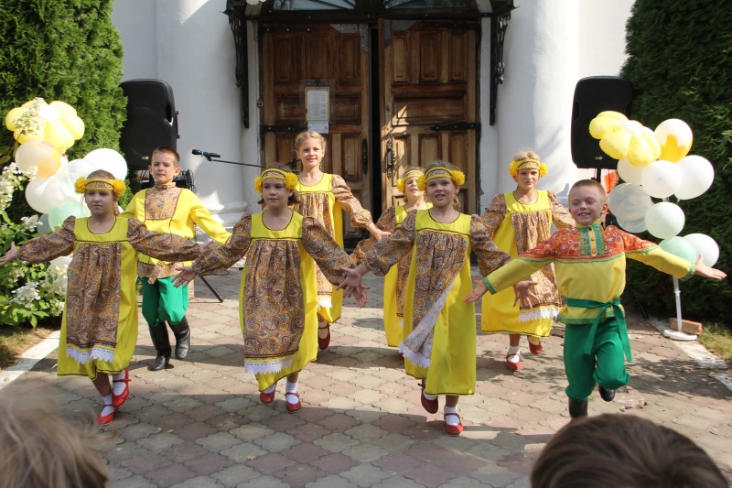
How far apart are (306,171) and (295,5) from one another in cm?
471

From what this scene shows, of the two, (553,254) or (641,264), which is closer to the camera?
(553,254)

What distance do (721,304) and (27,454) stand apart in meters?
7.07

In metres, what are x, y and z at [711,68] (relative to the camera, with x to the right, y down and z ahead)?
(3.14, -1.60, 6.98)

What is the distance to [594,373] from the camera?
14.9ft

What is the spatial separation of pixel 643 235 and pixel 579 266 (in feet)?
11.7

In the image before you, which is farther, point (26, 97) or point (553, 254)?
point (26, 97)

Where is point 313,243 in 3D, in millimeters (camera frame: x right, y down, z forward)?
(-363, -6, 5309)

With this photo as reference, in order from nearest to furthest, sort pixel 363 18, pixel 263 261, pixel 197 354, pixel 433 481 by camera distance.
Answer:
1. pixel 433 481
2. pixel 263 261
3. pixel 197 354
4. pixel 363 18

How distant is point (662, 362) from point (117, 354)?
14.1 ft

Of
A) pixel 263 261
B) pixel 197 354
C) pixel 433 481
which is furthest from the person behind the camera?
pixel 197 354

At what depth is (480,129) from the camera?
10.6 metres

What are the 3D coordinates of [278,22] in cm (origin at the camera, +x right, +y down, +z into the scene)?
(-121, -306, 1062)

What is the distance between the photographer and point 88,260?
203 inches

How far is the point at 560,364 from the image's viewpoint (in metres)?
6.35

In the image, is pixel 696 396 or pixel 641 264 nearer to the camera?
pixel 696 396

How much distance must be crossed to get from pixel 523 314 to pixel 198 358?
109 inches

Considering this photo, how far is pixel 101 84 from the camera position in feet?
25.6

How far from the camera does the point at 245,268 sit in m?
5.25

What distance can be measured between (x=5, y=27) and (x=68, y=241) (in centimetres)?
268

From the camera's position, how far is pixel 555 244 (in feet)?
15.1

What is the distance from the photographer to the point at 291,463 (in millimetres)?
4477

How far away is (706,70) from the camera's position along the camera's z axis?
23.0 feet
